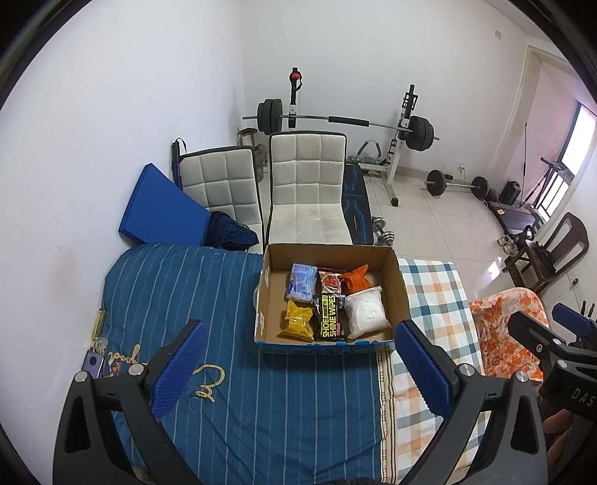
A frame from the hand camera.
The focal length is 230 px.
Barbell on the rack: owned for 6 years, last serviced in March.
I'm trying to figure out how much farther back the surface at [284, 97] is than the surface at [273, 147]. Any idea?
About 0.69m

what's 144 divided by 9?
144 divided by 9 is 16.

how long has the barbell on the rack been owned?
6 years

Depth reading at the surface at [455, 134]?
About 1.84m

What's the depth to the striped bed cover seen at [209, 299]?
About 0.59m

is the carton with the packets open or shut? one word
Open

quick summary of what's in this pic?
A robot's-eye view of a room with two gripper arms reaching toward a box of packaged items on a bed, with chairs and gym weights behind it.

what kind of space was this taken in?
It's an indoor room with white walls and a tiled floor, partly used as a home gym.

